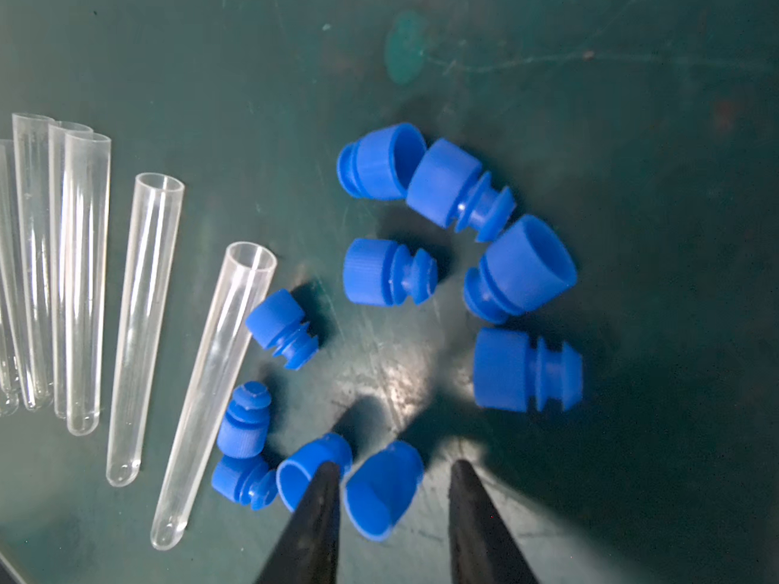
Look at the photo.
Looking at the blue stopper at pixel (526,268), how wide is it?
1.5 cm
Whats the length of the blue stopper at pixel (526,268)
2.2 cm
